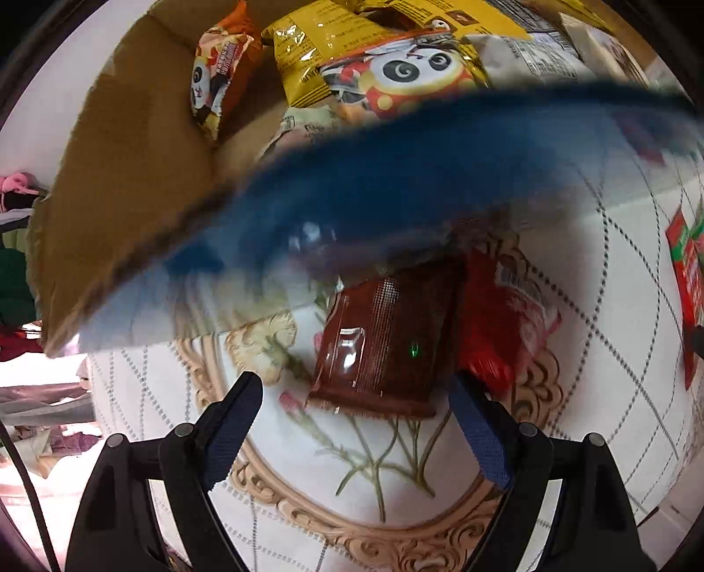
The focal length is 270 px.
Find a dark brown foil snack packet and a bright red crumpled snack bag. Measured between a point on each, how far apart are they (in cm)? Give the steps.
Dark brown foil snack packet: pixel (387, 343), depth ≈ 10.6 cm
Bright red crumpled snack bag: pixel (506, 316), depth ≈ 9.9 cm
Gap in the image plane ≈ 5.0 cm
Depth gap = 10.6 − 9.9 = 0.7 cm
Total distance = √(gap in the image plane² + depth gap²) = √(5.0² + 0.7²) = 5.0 cm
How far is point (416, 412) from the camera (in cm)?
10.4
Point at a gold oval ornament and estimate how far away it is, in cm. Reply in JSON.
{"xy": [308, 440], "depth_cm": 12.0}
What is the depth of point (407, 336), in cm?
10.5
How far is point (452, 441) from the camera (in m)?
0.11
